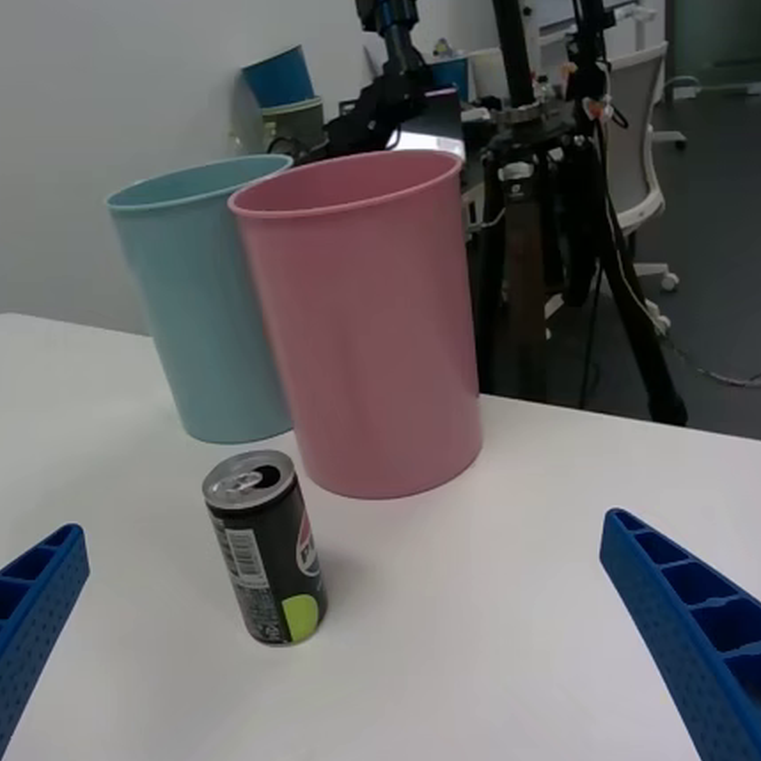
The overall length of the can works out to 0.114 meters.
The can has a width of 0.051 meters.
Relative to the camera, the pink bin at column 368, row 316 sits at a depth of 0.447 meters.
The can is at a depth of 0.375 meters.
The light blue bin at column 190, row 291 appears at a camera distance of 0.556 meters.
